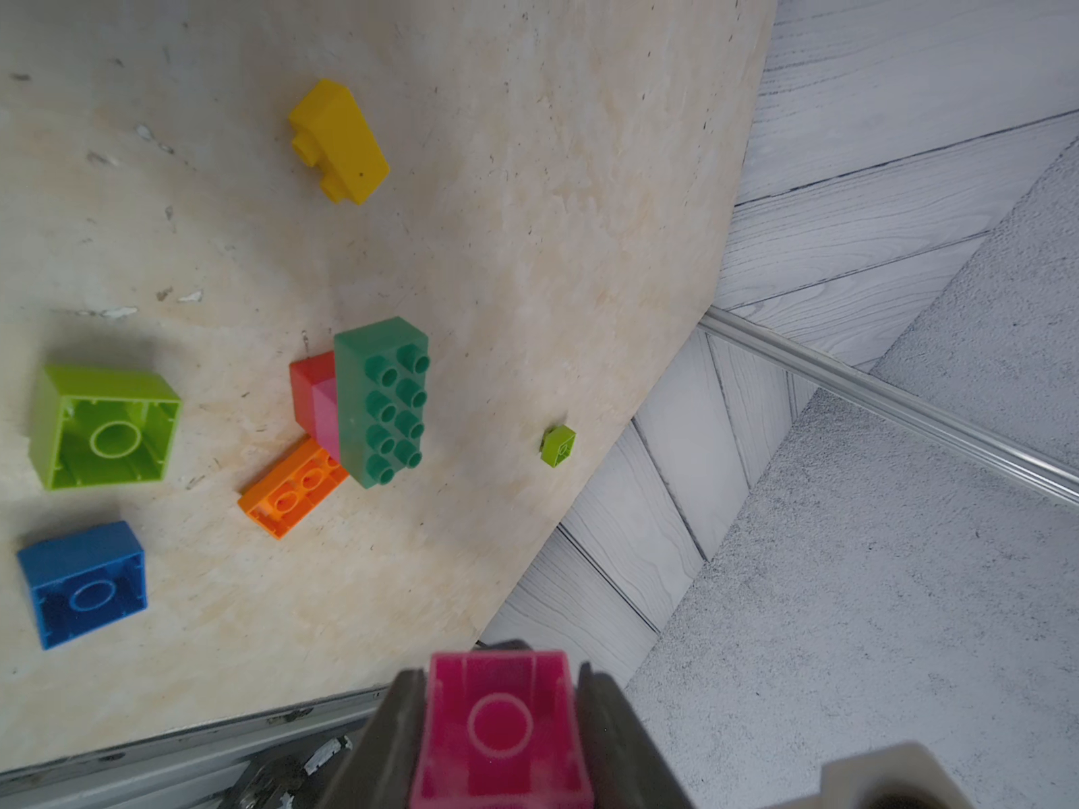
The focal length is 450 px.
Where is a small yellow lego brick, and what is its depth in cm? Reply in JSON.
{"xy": [334, 141], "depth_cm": 16.0}
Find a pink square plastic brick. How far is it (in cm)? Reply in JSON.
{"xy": [500, 737], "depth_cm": 8.2}
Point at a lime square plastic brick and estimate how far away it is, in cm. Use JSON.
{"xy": [104, 419], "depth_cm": 14.3}
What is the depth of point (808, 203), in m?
0.554
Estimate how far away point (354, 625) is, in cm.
39.0
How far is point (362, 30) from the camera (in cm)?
16.3
